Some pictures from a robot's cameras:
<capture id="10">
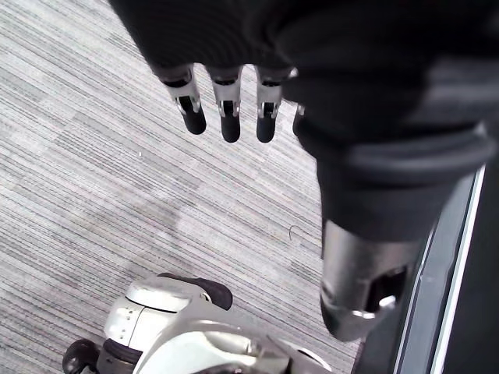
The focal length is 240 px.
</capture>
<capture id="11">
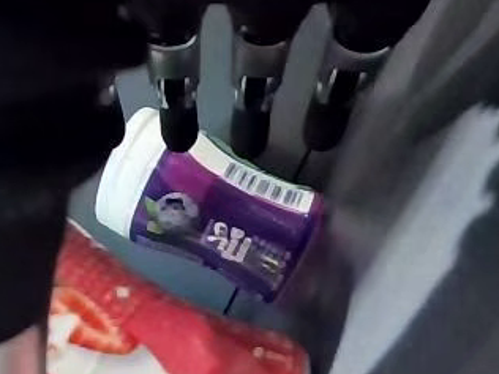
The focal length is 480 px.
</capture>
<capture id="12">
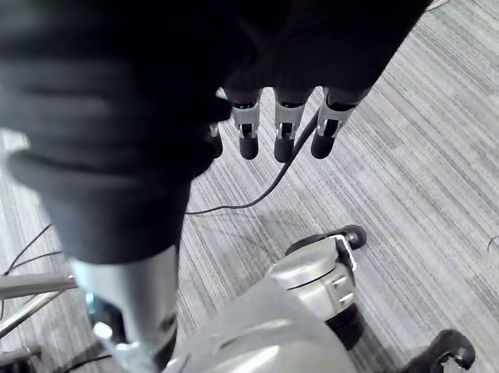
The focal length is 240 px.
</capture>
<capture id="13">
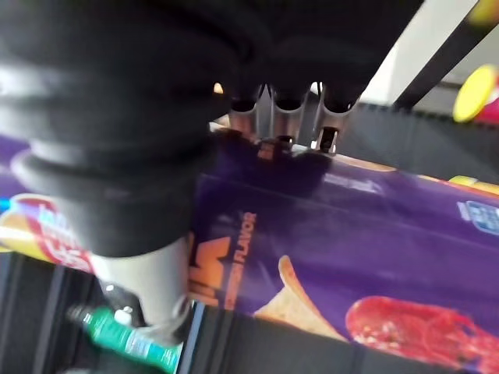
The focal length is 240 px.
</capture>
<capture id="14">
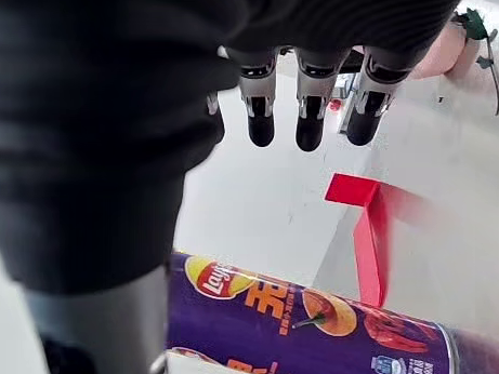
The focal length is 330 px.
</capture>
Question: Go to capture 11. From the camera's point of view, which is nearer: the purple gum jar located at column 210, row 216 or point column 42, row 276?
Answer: Point column 42, row 276.

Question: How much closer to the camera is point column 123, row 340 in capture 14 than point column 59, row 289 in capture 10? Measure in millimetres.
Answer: 410 mm.

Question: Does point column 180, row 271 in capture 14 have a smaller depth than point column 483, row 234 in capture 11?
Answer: No.

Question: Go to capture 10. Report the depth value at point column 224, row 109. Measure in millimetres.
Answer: Approximately 170 mm.

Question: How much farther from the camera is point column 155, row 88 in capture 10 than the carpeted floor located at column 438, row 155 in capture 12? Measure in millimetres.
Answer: 90 mm.

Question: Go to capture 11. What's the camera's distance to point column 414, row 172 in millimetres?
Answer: Approximately 153 mm.

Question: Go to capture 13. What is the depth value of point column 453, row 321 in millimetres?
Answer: Approximately 78 mm.

